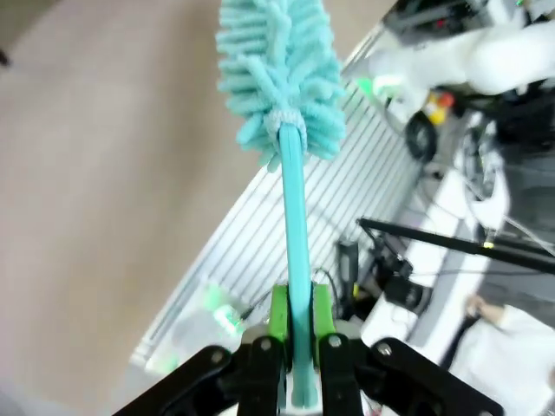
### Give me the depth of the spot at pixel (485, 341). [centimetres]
~114.4 centimetres

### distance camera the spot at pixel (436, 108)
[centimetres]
~83.2 centimetres

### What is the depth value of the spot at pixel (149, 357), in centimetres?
~56.4 centimetres

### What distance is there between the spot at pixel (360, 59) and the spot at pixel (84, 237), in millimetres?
~744 millimetres

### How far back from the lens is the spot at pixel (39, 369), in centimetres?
~33.3 centimetres

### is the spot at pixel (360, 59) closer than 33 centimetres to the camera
nope

